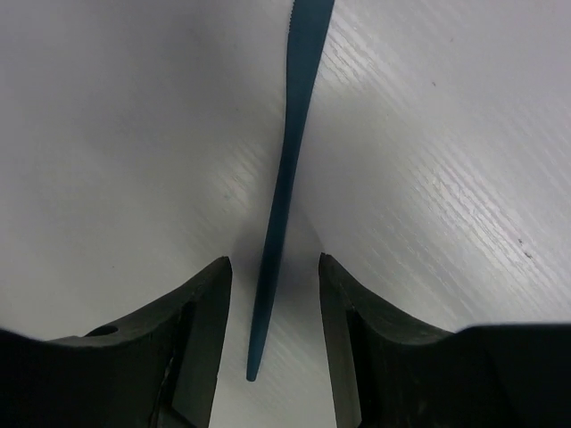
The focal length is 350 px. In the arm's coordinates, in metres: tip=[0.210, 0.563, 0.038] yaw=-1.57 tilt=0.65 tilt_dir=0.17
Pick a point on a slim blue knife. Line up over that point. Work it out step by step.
Slim blue knife: pixel (310, 18)
Spot straight below the gripper: (277, 256)
Error right in the picture ≈ 0.014 m
Error up in the picture ≈ 0.093 m
Picture right, in the arm's axes = (cos(yaw), sin(yaw)) = (cos(-1.57), sin(-1.57)) = (0.001, -1.000)
Picture up, in the arm's axes = (-sin(yaw), cos(yaw)) = (1.000, 0.001)
Move = error right · picture right + error up · picture up = 0.014 · (0.001, -1.000) + 0.093 · (1.000, 0.001) = (0.093, -0.014) m
Goal = tip + move = (0.210, 0.563) + (0.093, -0.014) = (0.303, 0.549) m
Distance to move = √(0.093² + (-0.014)²) = 0.094 m
Already lined up (within 0.02 m)? 0.094 ≥ 0.02, so no
